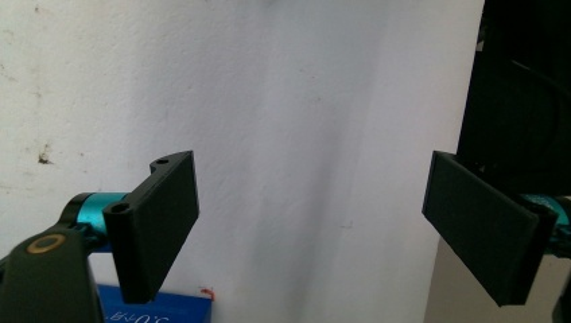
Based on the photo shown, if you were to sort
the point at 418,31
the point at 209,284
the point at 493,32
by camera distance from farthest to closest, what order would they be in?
the point at 493,32 → the point at 209,284 → the point at 418,31

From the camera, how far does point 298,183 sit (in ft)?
0.60

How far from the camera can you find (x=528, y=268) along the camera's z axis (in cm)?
6.6

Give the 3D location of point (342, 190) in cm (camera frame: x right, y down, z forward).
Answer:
(3.6, 1.8, 18.3)

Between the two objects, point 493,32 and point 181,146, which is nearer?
point 181,146

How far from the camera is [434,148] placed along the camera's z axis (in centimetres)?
17.9

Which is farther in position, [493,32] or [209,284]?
[493,32]

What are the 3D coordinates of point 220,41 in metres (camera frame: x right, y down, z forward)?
(-0.039, -0.072, 0.173)

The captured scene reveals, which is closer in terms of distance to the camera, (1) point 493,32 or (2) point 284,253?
(2) point 284,253

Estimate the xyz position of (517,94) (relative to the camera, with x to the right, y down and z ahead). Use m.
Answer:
(0.221, -0.064, 0.276)

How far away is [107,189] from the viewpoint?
0.609ft

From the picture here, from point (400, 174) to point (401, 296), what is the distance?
8.2cm

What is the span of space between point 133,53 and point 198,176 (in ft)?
0.28

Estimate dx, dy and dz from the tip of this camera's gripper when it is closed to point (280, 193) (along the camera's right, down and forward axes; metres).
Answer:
(-0.013, 0.012, 0.071)

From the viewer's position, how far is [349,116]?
17.7cm

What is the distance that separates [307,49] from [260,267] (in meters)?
0.14

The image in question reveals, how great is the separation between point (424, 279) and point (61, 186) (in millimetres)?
243

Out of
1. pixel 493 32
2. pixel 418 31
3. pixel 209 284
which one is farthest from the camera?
pixel 493 32

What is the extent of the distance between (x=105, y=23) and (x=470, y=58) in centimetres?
21.7

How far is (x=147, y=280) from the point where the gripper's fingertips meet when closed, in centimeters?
6.5

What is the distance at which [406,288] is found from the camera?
0.19m

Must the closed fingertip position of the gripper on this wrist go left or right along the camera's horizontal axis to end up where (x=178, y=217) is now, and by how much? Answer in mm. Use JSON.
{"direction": "left", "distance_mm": 41}

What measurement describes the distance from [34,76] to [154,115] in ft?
0.25

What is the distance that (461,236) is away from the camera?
85mm

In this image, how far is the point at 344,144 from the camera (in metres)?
0.18

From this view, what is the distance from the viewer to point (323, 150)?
180 mm

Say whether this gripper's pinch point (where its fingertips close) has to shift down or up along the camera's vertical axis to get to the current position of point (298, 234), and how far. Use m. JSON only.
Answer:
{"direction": "down", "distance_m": 0.039}
